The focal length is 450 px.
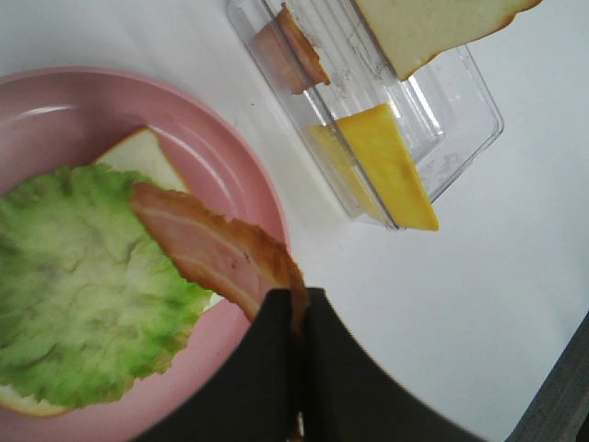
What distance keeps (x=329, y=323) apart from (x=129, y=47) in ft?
0.761

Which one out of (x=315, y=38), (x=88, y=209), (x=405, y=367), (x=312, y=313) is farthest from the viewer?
(x=405, y=367)

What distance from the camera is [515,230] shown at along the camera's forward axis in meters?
0.425

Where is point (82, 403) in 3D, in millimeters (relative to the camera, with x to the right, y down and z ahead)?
(-103, 88, 226)

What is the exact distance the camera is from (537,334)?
43.6 centimetres

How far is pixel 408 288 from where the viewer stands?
1.188 ft

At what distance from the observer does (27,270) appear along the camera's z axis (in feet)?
0.692

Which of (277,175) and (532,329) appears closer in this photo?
(277,175)

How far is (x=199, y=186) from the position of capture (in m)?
0.270

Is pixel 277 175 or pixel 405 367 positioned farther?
pixel 405 367

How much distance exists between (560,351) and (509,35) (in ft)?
1.008

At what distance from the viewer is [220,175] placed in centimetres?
27.5

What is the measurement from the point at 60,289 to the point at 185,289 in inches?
2.36

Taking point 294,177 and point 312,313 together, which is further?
point 294,177

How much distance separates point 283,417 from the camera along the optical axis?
0.222 feet

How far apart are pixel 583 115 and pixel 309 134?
345 millimetres

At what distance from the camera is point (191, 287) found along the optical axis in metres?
0.248

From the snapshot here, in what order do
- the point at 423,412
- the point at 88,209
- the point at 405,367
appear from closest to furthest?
the point at 423,412 < the point at 88,209 < the point at 405,367

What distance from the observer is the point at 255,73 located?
0.302 m

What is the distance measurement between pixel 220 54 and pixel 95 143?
0.324 ft

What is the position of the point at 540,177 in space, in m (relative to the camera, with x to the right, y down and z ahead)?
(0.238, -0.042, 0.444)

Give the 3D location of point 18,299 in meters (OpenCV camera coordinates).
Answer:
(-0.125, 0.035, 0.209)

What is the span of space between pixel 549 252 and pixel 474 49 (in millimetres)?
208
